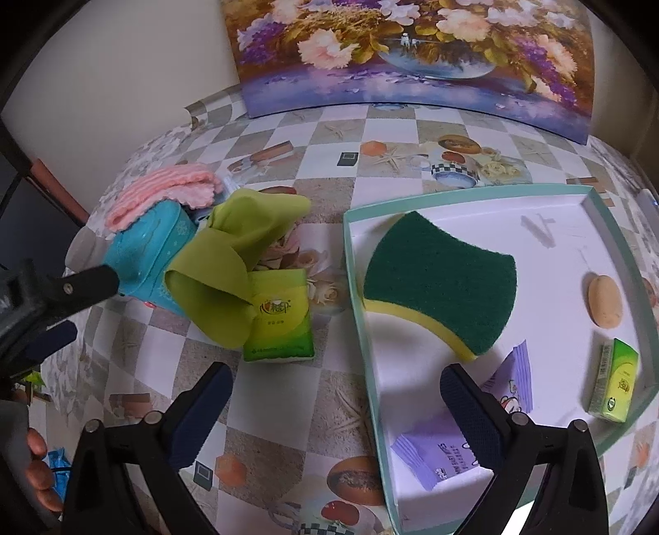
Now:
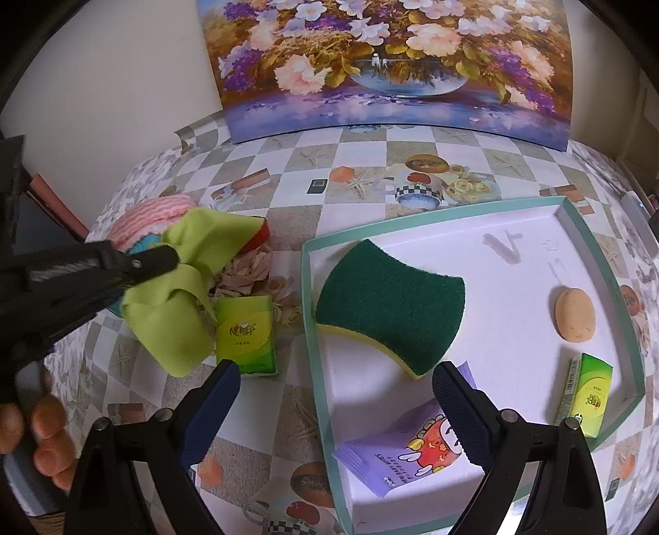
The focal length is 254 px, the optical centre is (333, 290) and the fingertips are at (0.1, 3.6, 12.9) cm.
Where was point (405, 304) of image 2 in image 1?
[459, 279]
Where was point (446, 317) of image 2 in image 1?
[501, 294]
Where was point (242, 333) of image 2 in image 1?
[275, 310]
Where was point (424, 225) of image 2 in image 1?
[468, 202]
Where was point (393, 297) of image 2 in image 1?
[446, 272]
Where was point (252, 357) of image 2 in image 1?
[286, 338]
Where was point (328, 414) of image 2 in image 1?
[377, 401]
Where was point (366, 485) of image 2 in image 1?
[417, 478]
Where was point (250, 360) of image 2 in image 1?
[285, 342]
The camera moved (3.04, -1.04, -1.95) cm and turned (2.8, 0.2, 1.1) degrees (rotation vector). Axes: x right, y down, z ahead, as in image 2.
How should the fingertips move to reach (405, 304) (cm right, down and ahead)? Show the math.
In image 1: (459, 279)
Lens distortion: too large to triangulate
Depth ≈ 16.3 cm
Right of the camera = (x - centre x) · depth / focal length = (405 - 333) · 16.3 / 254 = 4.6 cm
Down from the camera = (y - centre y) · depth / focal length = (304 - 290) · 16.3 / 254 = 0.9 cm
From the fingertips = (right, down, depth) - fingertips = (4.6, 0.9, 16.3) - (0.1, 3.6, 12.9) = (4.5, -2.7, 3.4) cm
Between the fingers? no
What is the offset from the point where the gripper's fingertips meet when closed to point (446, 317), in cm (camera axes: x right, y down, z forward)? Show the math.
In image 1: (501, 294)
Lens distortion: too large to triangulate
Depth ≈ 15.3 cm
Right of the camera ≈ 7.3 cm
Down from the camera ≈ 1.8 cm
From the fingertips = (right, down, depth) - fingertips = (7.3, 1.8, 15.3) - (0.1, 3.6, 12.9) = (7.2, -1.8, 2.4) cm
Between the fingers? no
